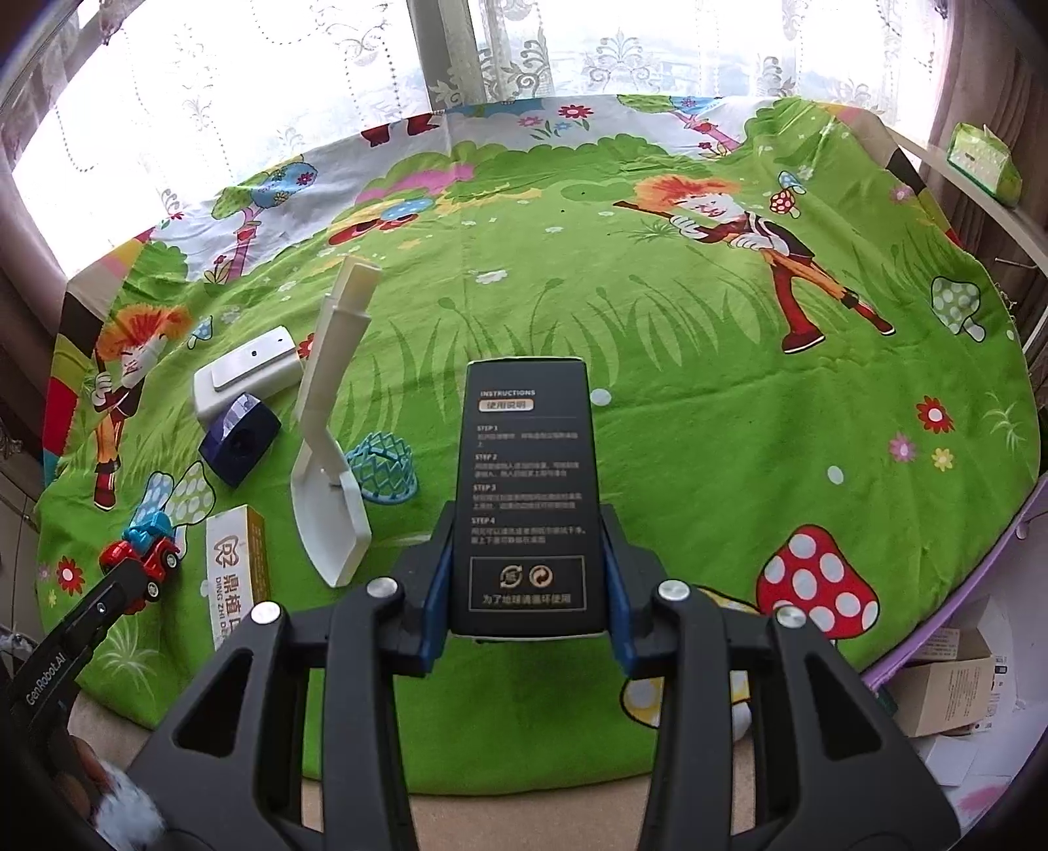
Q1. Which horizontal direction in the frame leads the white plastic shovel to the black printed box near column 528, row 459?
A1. right

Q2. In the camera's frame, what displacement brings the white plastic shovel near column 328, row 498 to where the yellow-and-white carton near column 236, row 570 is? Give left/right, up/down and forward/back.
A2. 5.0 cm to the left, 3.7 cm down, 1.4 cm back

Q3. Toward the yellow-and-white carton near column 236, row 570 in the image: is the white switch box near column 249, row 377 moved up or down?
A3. down

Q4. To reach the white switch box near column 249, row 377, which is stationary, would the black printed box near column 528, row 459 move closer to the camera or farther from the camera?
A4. farther

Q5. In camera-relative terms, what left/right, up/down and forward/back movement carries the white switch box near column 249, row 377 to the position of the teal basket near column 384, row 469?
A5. 11.6 cm to the right, 4.4 cm down, 5.2 cm back

